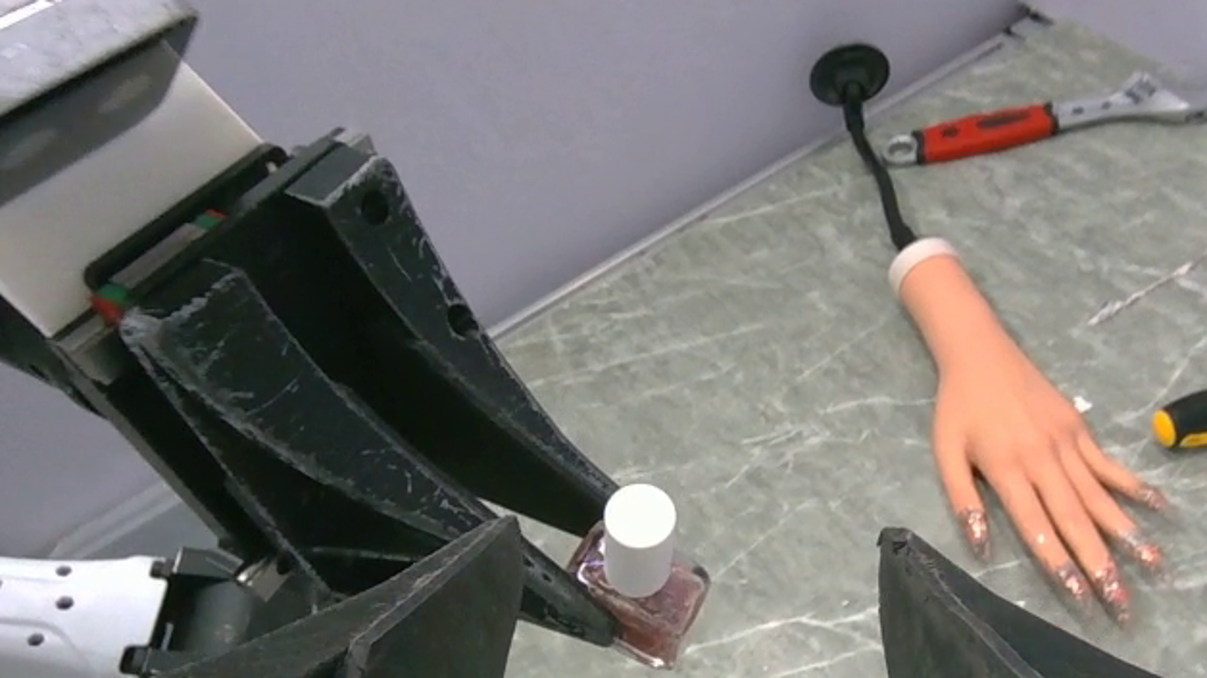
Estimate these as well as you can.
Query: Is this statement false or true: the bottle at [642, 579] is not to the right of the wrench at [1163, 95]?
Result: True.
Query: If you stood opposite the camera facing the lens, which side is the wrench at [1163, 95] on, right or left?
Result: Left.
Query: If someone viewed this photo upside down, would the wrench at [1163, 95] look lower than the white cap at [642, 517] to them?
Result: Yes.
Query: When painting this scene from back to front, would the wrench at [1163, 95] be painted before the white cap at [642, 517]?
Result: Yes.
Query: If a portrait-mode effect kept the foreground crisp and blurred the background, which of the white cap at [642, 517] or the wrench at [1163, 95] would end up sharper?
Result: The white cap.
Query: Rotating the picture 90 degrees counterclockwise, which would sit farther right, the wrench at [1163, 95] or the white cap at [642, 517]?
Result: The white cap.
